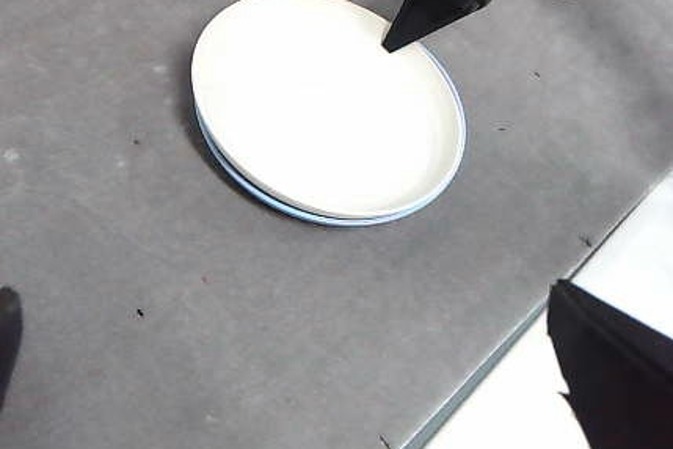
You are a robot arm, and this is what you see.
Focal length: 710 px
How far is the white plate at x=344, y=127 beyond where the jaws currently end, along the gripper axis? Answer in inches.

15.2 inches along the approach axis.

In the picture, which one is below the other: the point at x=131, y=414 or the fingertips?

The point at x=131, y=414 appears below the fingertips in the picture.

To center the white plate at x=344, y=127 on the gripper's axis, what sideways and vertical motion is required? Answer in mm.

The gripper should go 41 millimeters to the right and 109 millimeters down.

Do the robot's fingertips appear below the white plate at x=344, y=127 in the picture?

Yes.

